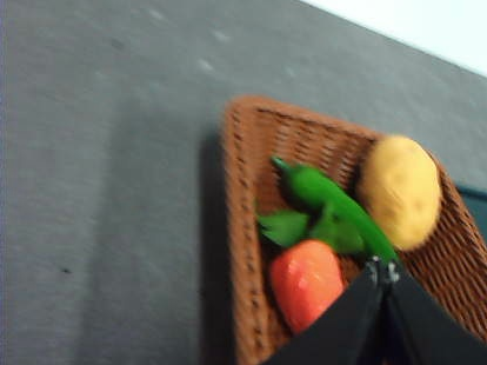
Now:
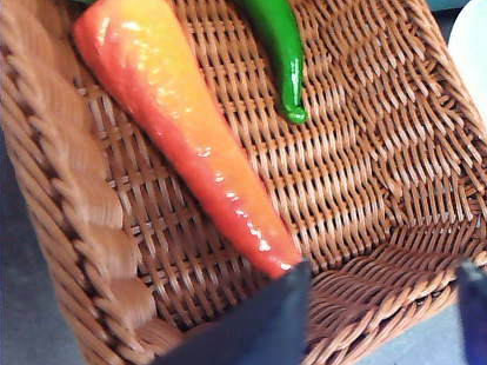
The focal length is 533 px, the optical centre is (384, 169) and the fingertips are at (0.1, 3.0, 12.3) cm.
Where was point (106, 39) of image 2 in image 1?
[293, 268]
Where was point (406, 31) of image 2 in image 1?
out of view
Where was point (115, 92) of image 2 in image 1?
[286, 307]
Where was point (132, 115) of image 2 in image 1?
[292, 326]
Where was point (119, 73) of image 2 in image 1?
[295, 291]
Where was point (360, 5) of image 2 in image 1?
[456, 286]
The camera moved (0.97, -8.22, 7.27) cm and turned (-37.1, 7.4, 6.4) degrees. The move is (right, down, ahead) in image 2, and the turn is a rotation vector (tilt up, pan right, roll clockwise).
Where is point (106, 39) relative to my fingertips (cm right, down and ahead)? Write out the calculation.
Match in image 1: (293, 268)
Lens distortion: small
With the camera's turn undone = (293, 268) rotated by (37.1, -7.4, -6.4) degrees = (197, -84)
Disparity in y = -84 - 39 = -123 px
Pixels from centre = -84 - 169 = -253 px
Depth = (focal length · move down - pixels from centre · move ahead) / disparity = (533 · (-8.22) - (-253) · 7.27) / (-123) = (-4381.26 - (-1839.31)) / (-123) = -2541.95 / (-123) = 20.7 cm
Right of the camera = (x - centre x) · depth / focal length = (106 - 384) · 20.7 / 533 = -10.8 cm
Down from the camera = (y - centre y) · depth / focal length = (39 - 169) · 20.7 / 533 = -5.0 cm
Offset = (right, down, depth) - fingertips = (-10.8, -5.0, 20.7) - (0.1, 3.0, 12.3) = (-10.9, -8.0, 8.4) cm
Would the fingertips close on that exact spot? no
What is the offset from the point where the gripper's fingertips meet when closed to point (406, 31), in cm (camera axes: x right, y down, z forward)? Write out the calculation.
Match in image 1: out of view, so can't triangulate
Depth ≈ 28.4 cm
Right of the camera = (x - centre x) · depth / focal length = (406 - 384) · 28.4 / 533 = 1.2 cm
Down from the camera = (y - centre y) · depth / focal length = (31 - 169) · 28.4 / 533 = -7.4 cm
Offset = (right, down, depth) - fingertips = (1.2, -7.4, 28.4) - (0.1, 3.0, 12.3) = (1.1, -10.4, 16.1) cm
Would the fingertips close on that exact spot? no
